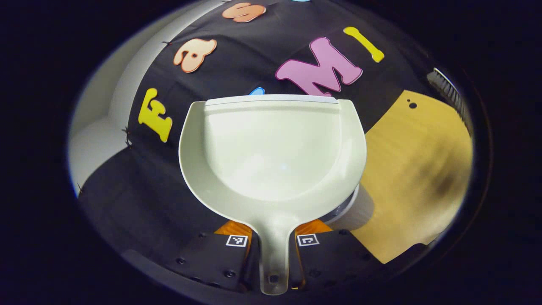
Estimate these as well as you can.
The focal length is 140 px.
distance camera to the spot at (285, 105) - 15.3 cm
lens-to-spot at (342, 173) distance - 13.7 cm
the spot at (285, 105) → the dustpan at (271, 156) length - 7.3 cm
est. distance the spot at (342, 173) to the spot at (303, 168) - 4.7 cm
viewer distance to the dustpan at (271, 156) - 15.8 cm
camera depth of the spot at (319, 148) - 15.6 cm
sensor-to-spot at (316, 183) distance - 15.2 cm
